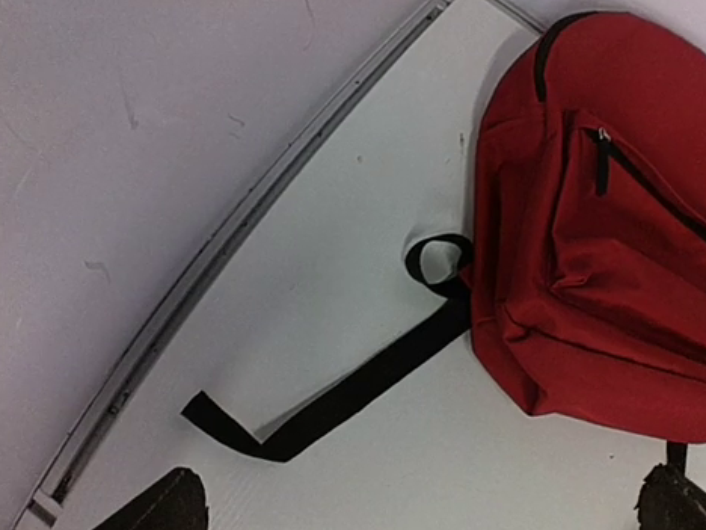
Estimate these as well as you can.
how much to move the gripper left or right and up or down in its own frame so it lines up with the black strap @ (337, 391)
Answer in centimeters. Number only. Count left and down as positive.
(6.4, 15.0)

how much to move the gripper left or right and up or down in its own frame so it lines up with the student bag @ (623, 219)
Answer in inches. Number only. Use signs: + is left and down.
(-6.1, 2.6)

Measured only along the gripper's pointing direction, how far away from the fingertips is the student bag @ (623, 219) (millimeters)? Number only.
300

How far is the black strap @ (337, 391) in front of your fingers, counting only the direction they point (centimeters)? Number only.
19.6

